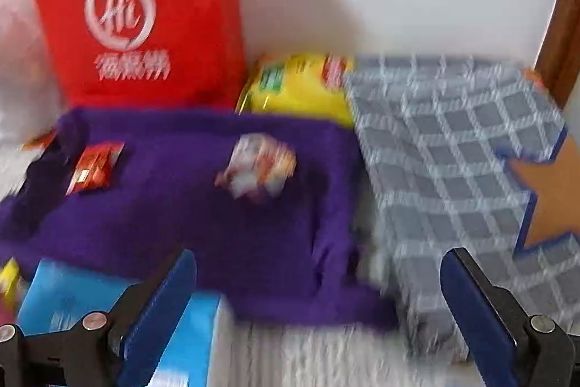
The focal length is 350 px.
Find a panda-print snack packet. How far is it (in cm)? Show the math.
Pixel: (258, 165)
Edges: (242, 197), (276, 140)
Apparent span = sqrt((276 - 242)^2 + (197 - 140)^2) = 66 px
True span: about 5.4 cm
Distance = focal length * true span / apparent span = 350 * 5.4 / 66 = 28.6 cm
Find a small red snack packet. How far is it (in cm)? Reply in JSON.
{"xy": [94, 167], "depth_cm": 30.0}
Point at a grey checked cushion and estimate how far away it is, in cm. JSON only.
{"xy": [470, 179], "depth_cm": 31.8}
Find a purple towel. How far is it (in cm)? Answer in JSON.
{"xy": [176, 219], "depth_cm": 29.1}
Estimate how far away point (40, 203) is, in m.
0.273
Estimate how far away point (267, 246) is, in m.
0.277
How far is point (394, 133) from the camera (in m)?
0.317
